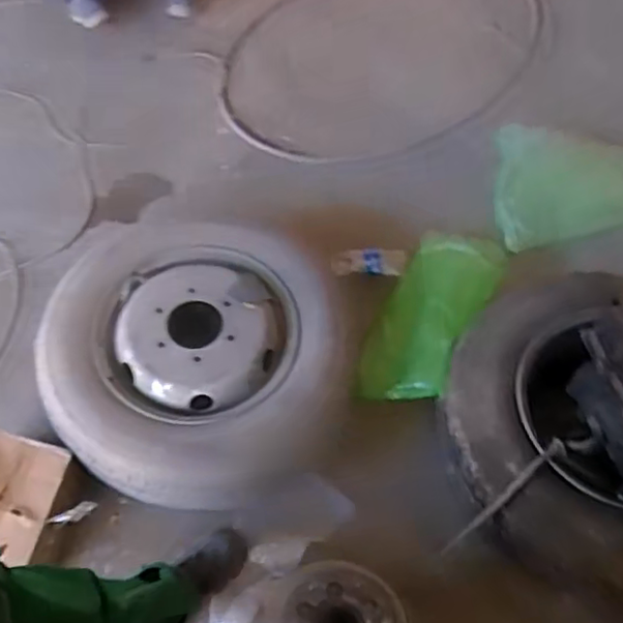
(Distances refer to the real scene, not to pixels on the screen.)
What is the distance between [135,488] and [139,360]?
238 millimetres

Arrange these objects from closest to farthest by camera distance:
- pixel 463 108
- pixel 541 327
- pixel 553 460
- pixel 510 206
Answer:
1. pixel 553 460
2. pixel 541 327
3. pixel 510 206
4. pixel 463 108

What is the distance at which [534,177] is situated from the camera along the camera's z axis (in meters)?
1.640

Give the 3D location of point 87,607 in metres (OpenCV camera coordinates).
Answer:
(-0.276, 0.365, 0.789)

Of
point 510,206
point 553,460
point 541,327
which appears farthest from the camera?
point 510,206

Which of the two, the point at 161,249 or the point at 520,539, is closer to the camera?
the point at 520,539

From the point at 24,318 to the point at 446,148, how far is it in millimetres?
1130

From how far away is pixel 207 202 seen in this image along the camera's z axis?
171.2 cm

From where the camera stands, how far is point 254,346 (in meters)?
1.281

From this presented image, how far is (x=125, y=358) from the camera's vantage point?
125.6 centimetres

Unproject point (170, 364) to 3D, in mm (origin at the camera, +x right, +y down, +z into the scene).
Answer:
(-265, 100, 1247)

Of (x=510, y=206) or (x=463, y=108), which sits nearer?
(x=510, y=206)

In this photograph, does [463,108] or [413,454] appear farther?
[463,108]

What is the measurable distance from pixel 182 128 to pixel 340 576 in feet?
3.871

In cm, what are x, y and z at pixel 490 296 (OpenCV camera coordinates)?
(36.0, -2.7, 142.5)

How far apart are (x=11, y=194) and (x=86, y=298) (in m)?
0.527

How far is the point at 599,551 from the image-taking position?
1.150 metres

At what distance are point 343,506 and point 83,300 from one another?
0.645m

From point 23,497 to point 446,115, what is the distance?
1.403 metres

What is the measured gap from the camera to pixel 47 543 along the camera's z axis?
124.3cm

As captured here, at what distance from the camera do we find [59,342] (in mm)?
1300

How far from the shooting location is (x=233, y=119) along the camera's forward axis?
5.898 feet

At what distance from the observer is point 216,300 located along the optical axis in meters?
1.320
